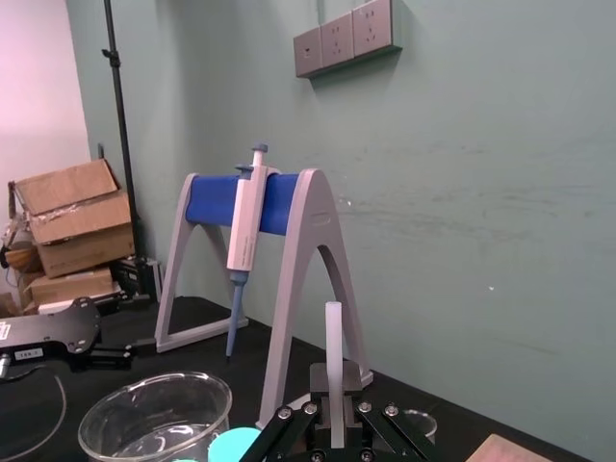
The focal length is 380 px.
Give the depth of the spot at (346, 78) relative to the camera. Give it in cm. 80.0 centimeters
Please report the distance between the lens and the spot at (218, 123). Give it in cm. 118.6 centimeters
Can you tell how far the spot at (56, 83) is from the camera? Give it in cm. 212.0 centimeters
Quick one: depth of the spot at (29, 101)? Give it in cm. 204.6 centimeters
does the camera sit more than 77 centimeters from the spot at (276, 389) no
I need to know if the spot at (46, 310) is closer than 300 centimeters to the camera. yes
